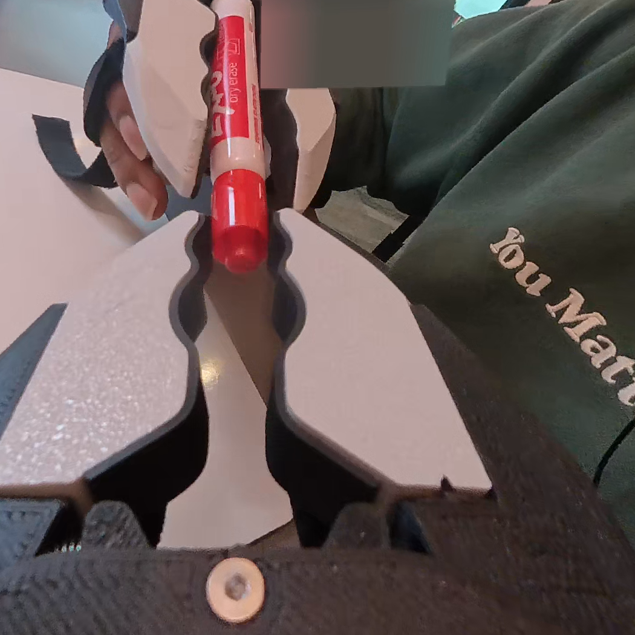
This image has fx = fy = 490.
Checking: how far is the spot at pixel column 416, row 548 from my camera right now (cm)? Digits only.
6.7
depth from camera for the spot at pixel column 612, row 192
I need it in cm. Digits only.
28.1
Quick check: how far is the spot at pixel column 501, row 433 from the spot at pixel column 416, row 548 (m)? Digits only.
0.022
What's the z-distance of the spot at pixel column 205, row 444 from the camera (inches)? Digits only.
3.2
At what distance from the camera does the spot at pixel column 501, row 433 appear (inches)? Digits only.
3.1
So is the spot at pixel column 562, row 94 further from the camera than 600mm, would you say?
No
